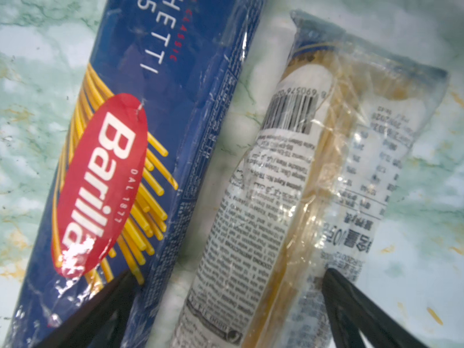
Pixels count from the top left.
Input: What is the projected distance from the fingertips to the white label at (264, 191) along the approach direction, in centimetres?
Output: 1.6 centimetres
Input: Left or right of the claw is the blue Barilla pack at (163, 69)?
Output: left
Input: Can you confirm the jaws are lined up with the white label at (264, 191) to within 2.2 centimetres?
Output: no
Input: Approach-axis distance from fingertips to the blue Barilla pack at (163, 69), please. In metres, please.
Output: 0.039 metres
